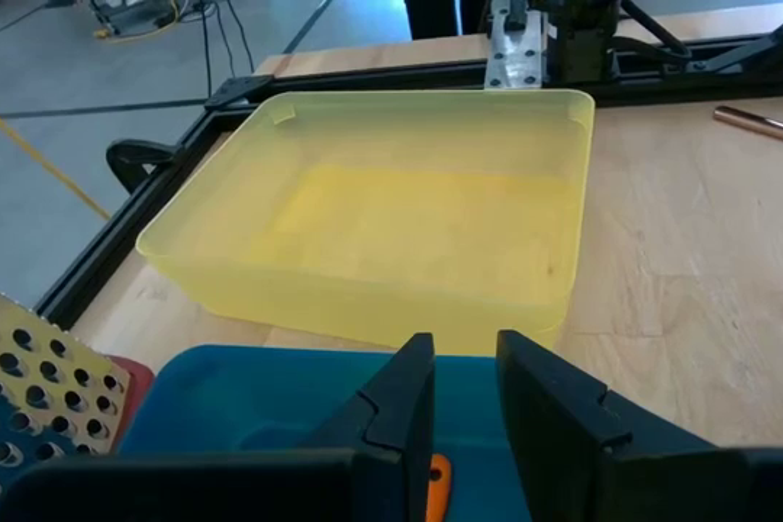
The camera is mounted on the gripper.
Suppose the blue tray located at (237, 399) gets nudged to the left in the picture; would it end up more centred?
no

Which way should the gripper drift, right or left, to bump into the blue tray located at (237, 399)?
left

